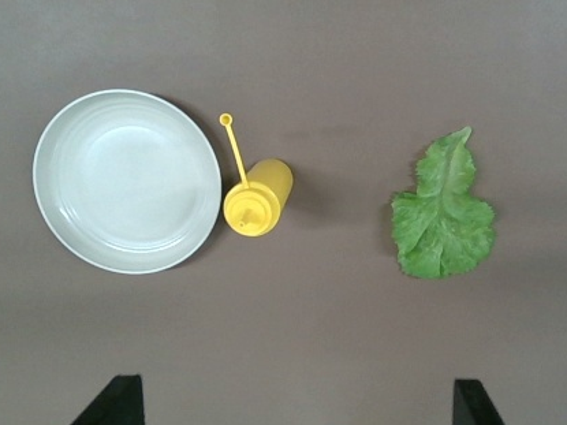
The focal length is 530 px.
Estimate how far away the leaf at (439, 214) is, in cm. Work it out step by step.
Physical size ≈ 13.8 cm
Opposite edges: (424, 157), (456, 274)
Size in the image = √((456 - 424)² + (274 - 157)²) = 121 px
Depth = focal length × physical size / size in the image = 530 × 13.8 / 121 = 60.4 cm
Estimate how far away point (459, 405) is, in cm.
14.0
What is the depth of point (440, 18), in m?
0.543
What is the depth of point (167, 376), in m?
0.633
